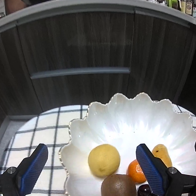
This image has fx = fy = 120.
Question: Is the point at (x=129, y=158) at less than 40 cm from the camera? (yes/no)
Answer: yes

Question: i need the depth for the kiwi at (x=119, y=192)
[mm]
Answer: 137 mm

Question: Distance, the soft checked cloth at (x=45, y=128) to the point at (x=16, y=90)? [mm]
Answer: 606 mm

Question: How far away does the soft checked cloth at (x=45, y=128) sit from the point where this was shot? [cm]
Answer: 29.5 cm

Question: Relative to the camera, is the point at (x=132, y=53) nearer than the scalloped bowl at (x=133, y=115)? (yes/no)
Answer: no

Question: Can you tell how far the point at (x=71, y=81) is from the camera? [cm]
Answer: 71.2 cm

